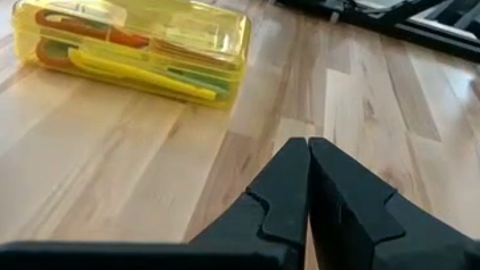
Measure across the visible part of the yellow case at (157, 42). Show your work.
Physical size: about 19.9 cm
Endpoints: (13, 8), (245, 63)
Size in pixels = sqrt((245 - 13)^2 + (63 - 8)^2) = 238 px
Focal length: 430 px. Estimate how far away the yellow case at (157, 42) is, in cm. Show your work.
Depth = focal length * physical size / size in pixels = 430 * 19.9 / 238 = 36.0 cm
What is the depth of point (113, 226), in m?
0.260
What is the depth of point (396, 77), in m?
0.582
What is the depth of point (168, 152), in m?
0.331
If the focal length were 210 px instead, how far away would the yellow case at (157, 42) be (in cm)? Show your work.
Depth = focal length * physical size / size in pixels = 210 * 19.9 / 238 = 17.6 cm
